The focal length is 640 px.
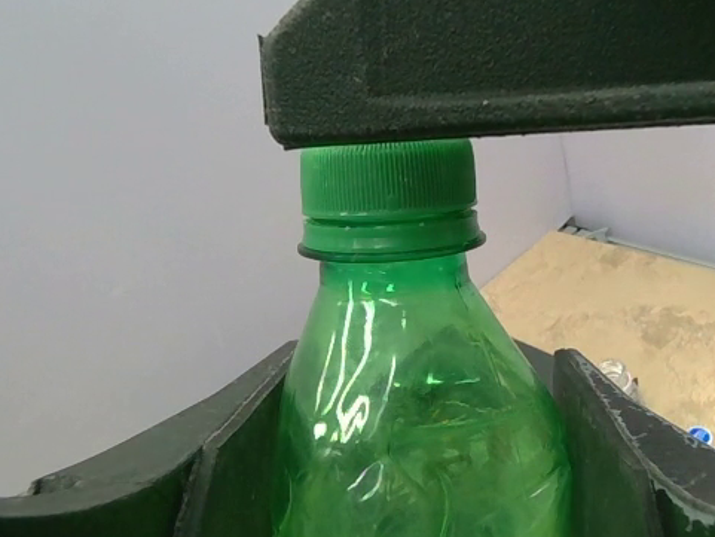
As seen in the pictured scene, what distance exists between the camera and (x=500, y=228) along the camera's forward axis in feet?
3.319

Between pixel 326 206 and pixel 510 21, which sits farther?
pixel 326 206

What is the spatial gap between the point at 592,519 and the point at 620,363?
2.460ft

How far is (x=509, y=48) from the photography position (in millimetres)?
77

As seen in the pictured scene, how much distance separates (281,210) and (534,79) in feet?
2.287

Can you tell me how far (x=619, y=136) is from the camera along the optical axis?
37.09 inches

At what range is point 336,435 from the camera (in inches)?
4.03

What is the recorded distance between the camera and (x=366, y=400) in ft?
0.334

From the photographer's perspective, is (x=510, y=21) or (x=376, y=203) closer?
(x=510, y=21)

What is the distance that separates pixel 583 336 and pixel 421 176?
2.664 ft

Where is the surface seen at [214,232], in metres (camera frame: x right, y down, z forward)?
(-0.150, -0.039, 0.728)

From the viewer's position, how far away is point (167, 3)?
0.630 meters

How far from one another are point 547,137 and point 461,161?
3.256 ft

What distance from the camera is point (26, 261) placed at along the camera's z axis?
0.641m

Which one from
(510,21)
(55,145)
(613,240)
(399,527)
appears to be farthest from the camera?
(613,240)

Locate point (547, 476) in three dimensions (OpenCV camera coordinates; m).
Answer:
(0.032, 0.035, 0.104)

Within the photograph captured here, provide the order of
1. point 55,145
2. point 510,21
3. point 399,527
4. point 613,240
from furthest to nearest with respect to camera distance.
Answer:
point 613,240
point 55,145
point 399,527
point 510,21

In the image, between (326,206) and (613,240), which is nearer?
(326,206)

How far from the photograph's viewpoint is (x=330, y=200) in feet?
0.341

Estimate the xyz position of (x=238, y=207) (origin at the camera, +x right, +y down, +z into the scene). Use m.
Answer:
(-0.126, -0.067, 0.733)

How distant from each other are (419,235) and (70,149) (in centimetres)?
60.0

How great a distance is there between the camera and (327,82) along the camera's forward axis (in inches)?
3.25
